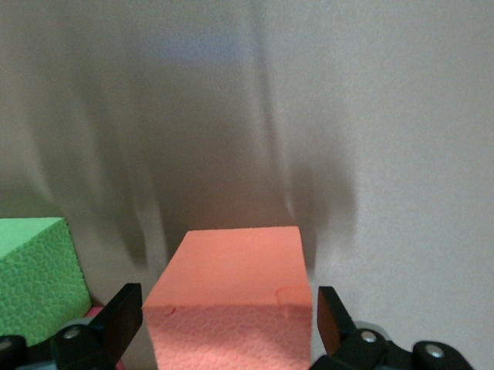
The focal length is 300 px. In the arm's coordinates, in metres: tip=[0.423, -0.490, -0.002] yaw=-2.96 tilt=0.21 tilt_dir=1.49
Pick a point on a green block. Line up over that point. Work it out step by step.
Green block: at (35, 277)
Where the gripper would land: (232, 293)
Error right in the image ~ -0.089 m
Error up in the image ~ 0.028 m
Image right, in the arm's axes = (cos(yaw), sin(yaw)) = (cos(-2.96), sin(-2.96)) = (-0.984, -0.181)
Image up, in the arm's axes = (-sin(yaw), cos(yaw)) = (0.181, -0.984)
Move = error right * image right + error up * image up = -0.089 * (-0.984, -0.181) + 0.028 * (0.181, -0.984) = (0.093, -0.011) m
New position = tip + move = (0.423, -0.490) + (0.093, -0.011) = (0.516, -0.501) m
Distance to move = sqrt(0.093**2 + (-0.011)**2) = 0.094 m
Lined up before moving (within 0.02 m)? 0.094 >= 0.02, so no
